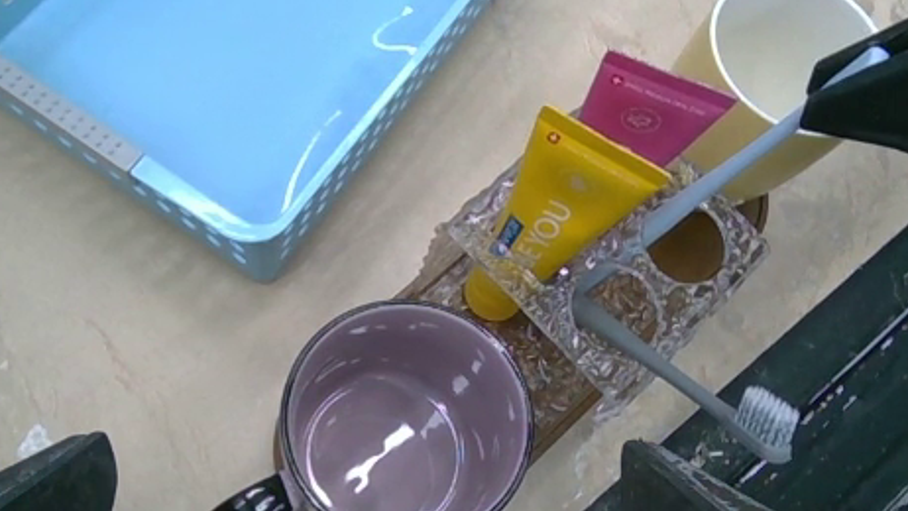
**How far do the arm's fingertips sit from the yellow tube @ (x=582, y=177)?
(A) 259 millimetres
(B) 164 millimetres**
(B)

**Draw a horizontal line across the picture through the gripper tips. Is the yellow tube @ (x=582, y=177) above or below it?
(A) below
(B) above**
(B)

